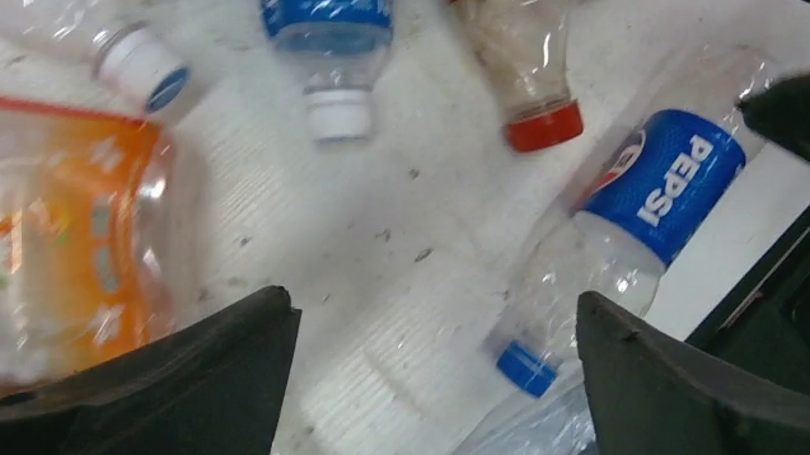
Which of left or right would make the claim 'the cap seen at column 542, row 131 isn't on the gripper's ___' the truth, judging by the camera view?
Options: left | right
left

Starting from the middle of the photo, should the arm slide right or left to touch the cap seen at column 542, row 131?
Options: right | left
right

